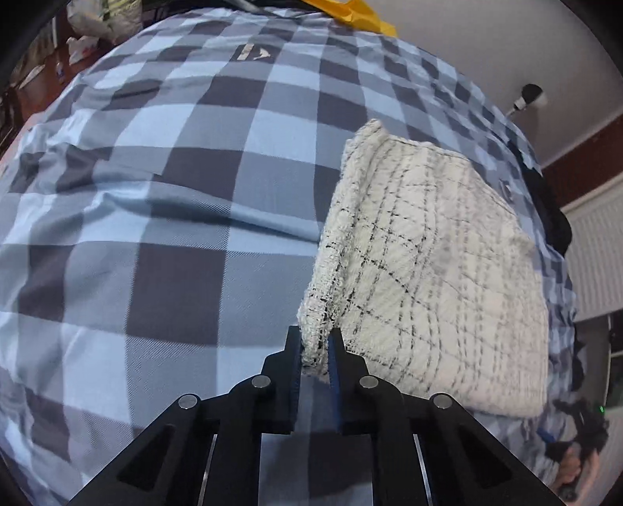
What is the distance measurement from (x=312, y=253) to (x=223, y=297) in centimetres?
8.4

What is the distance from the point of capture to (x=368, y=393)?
0.218 ft

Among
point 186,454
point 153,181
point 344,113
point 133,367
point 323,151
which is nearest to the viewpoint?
point 186,454

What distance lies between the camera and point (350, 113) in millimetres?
306

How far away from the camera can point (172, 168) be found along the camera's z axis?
0.647 ft

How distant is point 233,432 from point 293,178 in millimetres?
221

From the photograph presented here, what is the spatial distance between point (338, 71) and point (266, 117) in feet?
0.716

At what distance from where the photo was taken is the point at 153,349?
14.4 centimetres

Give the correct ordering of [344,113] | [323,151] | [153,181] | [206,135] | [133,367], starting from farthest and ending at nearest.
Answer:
[344,113] > [323,151] > [206,135] > [153,181] > [133,367]

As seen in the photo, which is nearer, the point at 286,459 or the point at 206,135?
the point at 286,459

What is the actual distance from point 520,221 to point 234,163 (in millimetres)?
603

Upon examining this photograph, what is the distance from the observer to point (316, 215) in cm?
22.7

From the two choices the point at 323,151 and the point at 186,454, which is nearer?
the point at 186,454

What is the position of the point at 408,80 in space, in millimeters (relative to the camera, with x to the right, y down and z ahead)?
(229, -420, 439)

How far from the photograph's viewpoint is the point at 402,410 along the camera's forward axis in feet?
0.187

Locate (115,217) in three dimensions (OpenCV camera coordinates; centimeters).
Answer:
(-17.5, -3.5, 16.3)

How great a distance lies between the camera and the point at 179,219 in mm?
183

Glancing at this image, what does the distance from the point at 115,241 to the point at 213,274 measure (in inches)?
3.86

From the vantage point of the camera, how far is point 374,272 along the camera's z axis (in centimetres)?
18.0

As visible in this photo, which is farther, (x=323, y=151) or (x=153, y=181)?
(x=323, y=151)

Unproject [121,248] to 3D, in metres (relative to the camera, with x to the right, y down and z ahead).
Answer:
(-0.161, -0.007, 0.158)

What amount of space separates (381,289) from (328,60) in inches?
17.17

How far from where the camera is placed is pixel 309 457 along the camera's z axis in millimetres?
150
